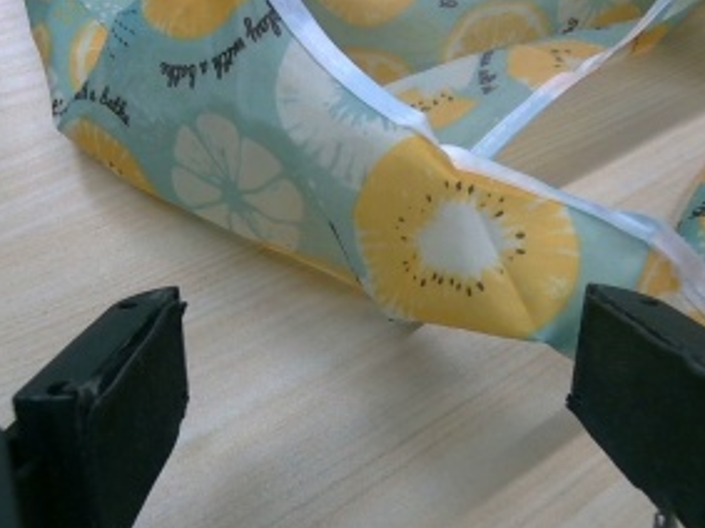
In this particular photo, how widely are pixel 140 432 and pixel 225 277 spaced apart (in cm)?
8.5

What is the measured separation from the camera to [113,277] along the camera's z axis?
0.514 feet

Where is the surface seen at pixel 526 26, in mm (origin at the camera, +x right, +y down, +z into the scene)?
(63, -86, 199)

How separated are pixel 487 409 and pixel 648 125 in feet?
0.458

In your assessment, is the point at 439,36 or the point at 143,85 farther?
the point at 439,36

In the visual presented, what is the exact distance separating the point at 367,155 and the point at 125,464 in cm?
7.6

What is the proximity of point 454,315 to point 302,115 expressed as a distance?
0.057 m

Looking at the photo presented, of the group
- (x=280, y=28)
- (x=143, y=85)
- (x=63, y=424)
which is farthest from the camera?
(x=143, y=85)

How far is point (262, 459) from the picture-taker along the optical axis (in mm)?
131

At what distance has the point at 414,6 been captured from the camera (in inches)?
7.66

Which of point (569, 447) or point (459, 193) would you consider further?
point (569, 447)

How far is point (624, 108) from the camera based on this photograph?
0.711 feet

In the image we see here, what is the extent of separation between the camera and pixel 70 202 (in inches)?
6.72

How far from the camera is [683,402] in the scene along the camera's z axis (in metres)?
0.071

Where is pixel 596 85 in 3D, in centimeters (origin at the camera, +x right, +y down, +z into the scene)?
(9.9, -7.2, 22.3)

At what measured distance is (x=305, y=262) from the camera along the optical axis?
15.7 centimetres

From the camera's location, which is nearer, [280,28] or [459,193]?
[459,193]

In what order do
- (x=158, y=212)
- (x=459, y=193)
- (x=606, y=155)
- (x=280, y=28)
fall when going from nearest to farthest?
(x=459, y=193) → (x=280, y=28) → (x=158, y=212) → (x=606, y=155)

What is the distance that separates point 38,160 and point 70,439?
149 mm

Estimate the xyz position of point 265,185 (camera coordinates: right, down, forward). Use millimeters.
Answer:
(-22, -20, 139)

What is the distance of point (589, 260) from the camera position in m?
0.092

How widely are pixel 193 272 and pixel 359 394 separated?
0.061 m

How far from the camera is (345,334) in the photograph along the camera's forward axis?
6.00 inches
